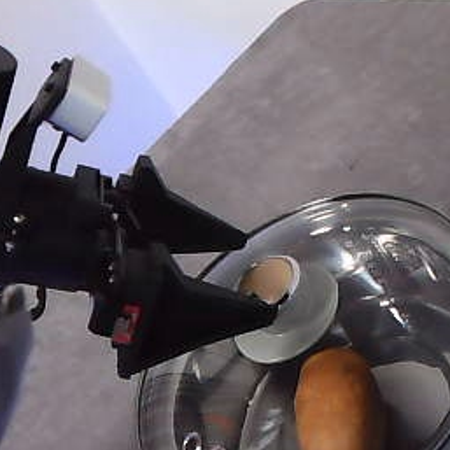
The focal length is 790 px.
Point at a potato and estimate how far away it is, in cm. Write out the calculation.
Pixel: (340, 412)
Edge pixels: (296, 418), (384, 418)
Apparent size = 384 - 296 = 88 px
True size ≈ 5.4 cm
Depth = focal length × true size / apparent size = 790 × 5.4 / 88 = 48.5 cm
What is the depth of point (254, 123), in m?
0.968
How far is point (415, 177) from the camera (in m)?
0.762
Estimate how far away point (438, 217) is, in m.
0.507
